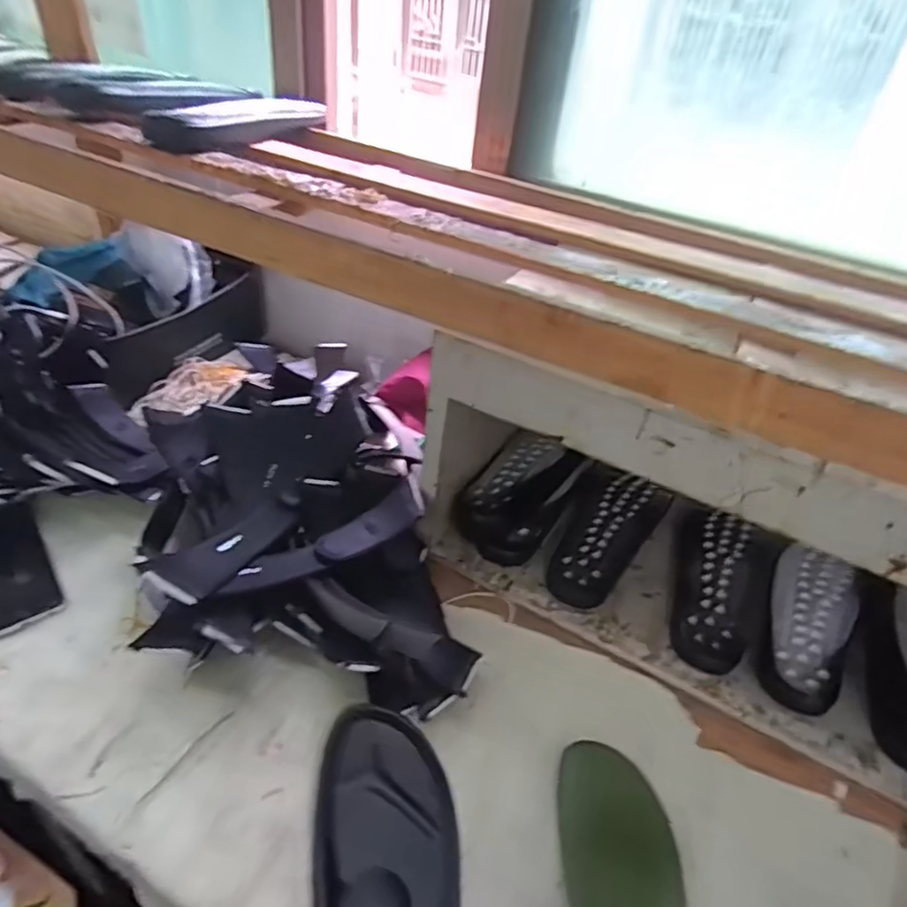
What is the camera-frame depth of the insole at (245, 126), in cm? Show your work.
Opposite edges: (143, 137), (326, 111)
Physical size parallel to the image plane ≈ 19.8 cm
Apparent size = √((326 - 143)² + (137 - 111)²) = 185 px
Focal length ≈ 590 px
Depth = focal length × physical size / apparent size = 590 × 19.8 / 185 = 63.1 cm
